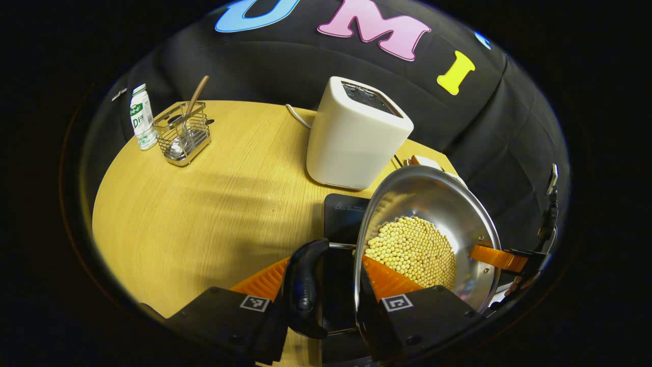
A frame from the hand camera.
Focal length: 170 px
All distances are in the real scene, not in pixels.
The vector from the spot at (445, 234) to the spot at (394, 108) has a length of 9.8 inches.
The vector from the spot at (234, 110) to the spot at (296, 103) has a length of 9.4 inches.
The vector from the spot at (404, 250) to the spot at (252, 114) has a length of 19.1 inches.
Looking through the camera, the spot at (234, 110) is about 14.6 inches away.
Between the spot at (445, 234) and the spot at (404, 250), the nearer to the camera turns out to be the spot at (404, 250).
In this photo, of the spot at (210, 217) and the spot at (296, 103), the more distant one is the spot at (296, 103).
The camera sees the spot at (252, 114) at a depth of 14.9 inches.
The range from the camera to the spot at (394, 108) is 8.3 inches.
